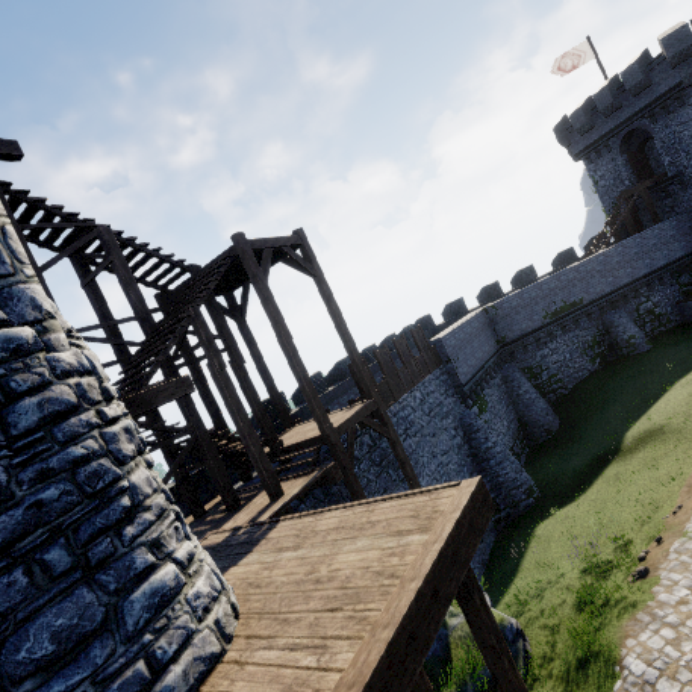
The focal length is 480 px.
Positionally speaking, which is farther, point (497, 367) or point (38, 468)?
point (497, 367)

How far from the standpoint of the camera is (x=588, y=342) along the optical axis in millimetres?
32556

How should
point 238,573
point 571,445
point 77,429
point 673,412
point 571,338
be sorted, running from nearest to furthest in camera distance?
1. point 77,429
2. point 238,573
3. point 673,412
4. point 571,445
5. point 571,338

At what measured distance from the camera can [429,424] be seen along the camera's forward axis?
2073cm

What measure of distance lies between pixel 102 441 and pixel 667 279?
37.9 metres

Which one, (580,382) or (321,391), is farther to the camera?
(580,382)

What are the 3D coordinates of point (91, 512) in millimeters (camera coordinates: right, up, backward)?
(-2889, -1896, -5229)

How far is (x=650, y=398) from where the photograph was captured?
82.3 feet

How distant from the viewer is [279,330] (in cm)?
1323

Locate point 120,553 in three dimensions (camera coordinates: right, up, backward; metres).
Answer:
(-2.58, -2.38, -5.27)

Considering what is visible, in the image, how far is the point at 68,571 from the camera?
16.0 feet

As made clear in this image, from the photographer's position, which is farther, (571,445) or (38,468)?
(571,445)

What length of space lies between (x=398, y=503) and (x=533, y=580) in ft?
37.4

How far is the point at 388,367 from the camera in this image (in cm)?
1961

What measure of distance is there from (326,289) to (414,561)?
435 inches

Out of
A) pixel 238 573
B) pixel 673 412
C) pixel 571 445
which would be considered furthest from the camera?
pixel 571 445

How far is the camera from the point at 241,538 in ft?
31.0

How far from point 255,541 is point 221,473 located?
3.86 metres

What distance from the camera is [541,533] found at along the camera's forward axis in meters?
19.8

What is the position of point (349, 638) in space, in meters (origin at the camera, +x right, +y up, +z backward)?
(0.02, -2.96, -4.76)

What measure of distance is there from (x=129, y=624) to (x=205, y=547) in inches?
203

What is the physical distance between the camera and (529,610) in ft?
46.7

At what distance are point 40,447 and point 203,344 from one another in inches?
257
